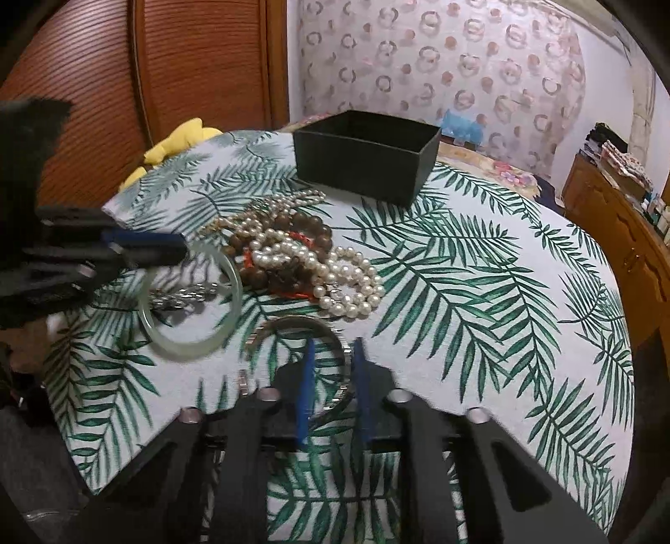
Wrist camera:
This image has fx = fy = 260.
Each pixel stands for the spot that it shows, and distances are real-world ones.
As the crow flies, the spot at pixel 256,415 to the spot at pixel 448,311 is 13 cm.
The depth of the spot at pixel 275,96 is 117 cm.
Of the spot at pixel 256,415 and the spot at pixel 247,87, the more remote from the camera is the spot at pixel 247,87.
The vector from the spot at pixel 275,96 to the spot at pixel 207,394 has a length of 155 cm.
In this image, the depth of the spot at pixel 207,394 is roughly 12 cm.
